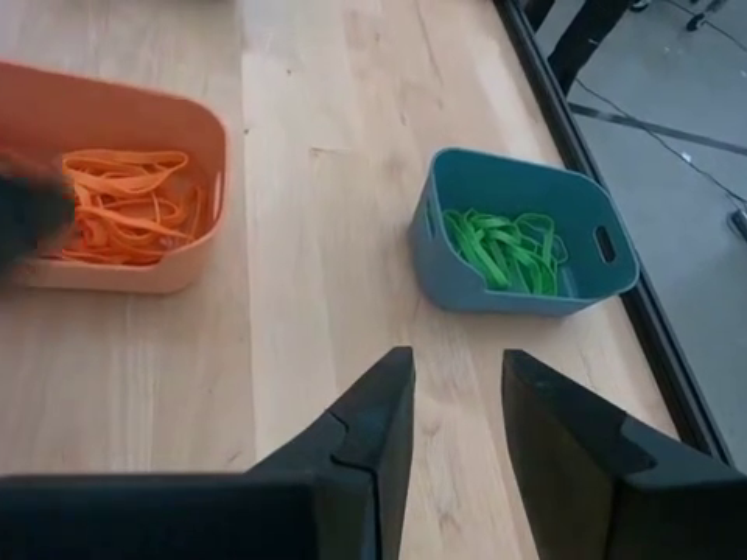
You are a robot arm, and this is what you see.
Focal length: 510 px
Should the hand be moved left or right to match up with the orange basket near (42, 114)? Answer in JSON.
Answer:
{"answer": "left"}
